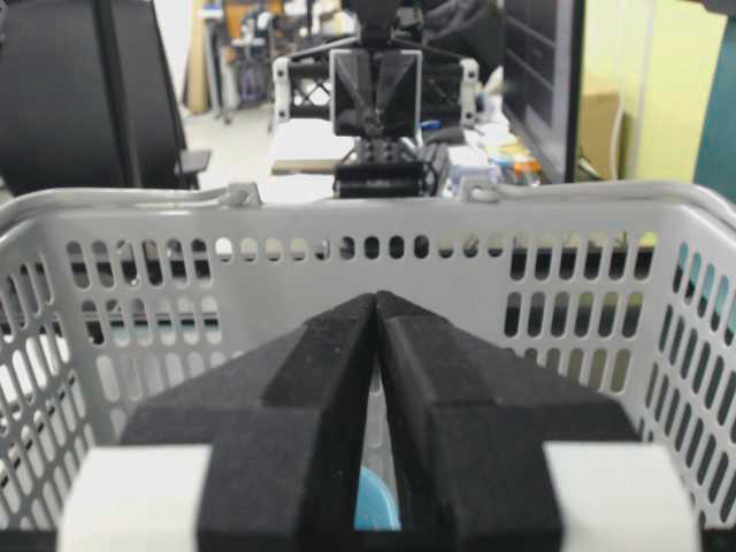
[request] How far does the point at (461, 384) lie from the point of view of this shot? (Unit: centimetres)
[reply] 9.4cm
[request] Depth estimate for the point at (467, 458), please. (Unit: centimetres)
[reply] 7.9cm
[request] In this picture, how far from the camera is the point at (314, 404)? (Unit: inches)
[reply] 3.5in
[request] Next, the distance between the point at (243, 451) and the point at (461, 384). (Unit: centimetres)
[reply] 3.0cm
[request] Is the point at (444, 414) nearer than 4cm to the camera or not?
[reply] no
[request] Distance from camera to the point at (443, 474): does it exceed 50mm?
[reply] yes
